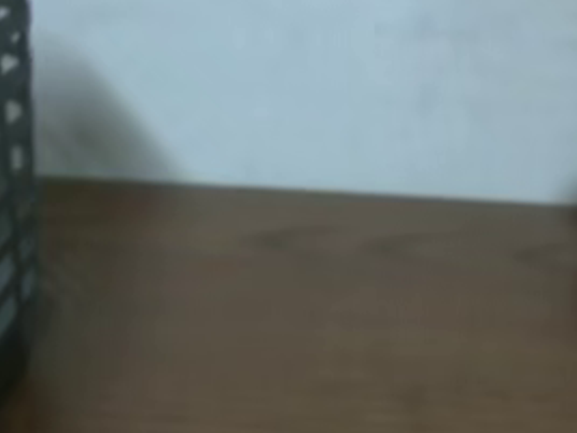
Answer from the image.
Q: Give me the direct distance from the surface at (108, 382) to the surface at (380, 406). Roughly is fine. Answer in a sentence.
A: Taking depth into account, the surface at (108, 382) and the surface at (380, 406) are 0.15m apart.
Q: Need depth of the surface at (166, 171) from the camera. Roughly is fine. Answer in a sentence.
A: The distance between the lens and the surface at (166, 171) is 0.64m.
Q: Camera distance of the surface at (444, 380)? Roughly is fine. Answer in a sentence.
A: Measured from the camera, the surface at (444, 380) is 0.39m away.
